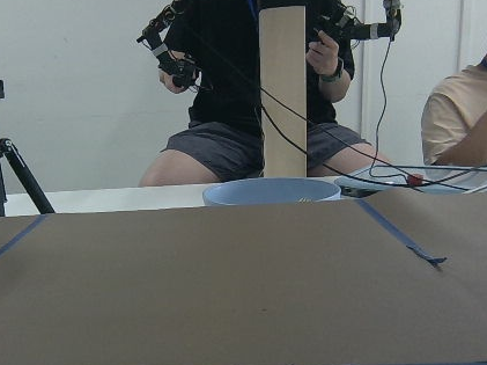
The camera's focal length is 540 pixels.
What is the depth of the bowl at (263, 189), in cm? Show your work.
True size ≈ 19.7 cm
Opposite edges: (202, 194), (337, 186)
Apparent size = sqrt((337 - 202)^2 + (194 - 186)^2) = 135 px
Distance from the camera = focal length * true size / apparent size = 540 * 19.7 / 135 = 78.8 cm
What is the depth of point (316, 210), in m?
0.634
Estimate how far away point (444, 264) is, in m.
0.439
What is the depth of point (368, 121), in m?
2.481
